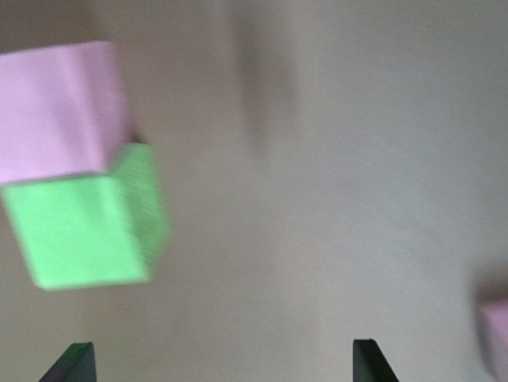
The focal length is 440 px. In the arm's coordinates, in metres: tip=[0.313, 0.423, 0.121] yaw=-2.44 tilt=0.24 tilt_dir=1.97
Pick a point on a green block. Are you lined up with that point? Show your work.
Green block: pixel (94, 229)
Where the gripper would land: (248, 212)
Error right in the image ≈ -0.074 m
Error up in the image ≈ 0.016 m (as if seen from straight overhead; perspective puts the point's pixel below the landing spot)
Image right, in the arm's axes = (cos(yaw), sin(yaw)) = (cos(-2.44), sin(-2.44)) = (-0.764, -0.645)
Image up, in the arm's axes = (-sin(yaw), cos(yaw)) = (0.645, -0.764)
Move = error right × image right + error up × image up = -0.074 × (-0.764, -0.645) + 0.016 × (0.645, -0.764) = (0.067, 0.036) m
Goal = tip + move = (0.313, 0.423) + (0.067, 0.036) = (0.380, 0.459) m
Length of the move = √(0.067² + 0.036²) = 0.076 m
Lined up (within 0.02 m)? 0.076 ≥ 0.02, so no
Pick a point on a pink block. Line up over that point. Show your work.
Pink block: pixel (39, 115)
Where the gripper would land: (248, 212)
Error right in the image ≈ -0.095 m
Error up in the image ≈ 0.074 m
Image right, in the arm's axes = (cos(yaw), sin(yaw)) = (cos(-2.44), sin(-2.44)) = (-0.764, -0.645)
Image up, in the arm's axes = (-sin(yaw), cos(yaw)) = (0.645, -0.764)
Move = error right × image right + error up × image up = -0.095 × (-0.764, -0.645) + 0.074 × (0.645, -0.764) = (0.120, 0.005) m
Goal = tip + move = (0.313, 0.423) + (0.120, 0.005) = (0.433, 0.428) m
Length of the move = √(0.120² + 0.005²) = 0.120 m
Already lined up (within 0.02 m)? 0.120 ≥ 0.02, so no
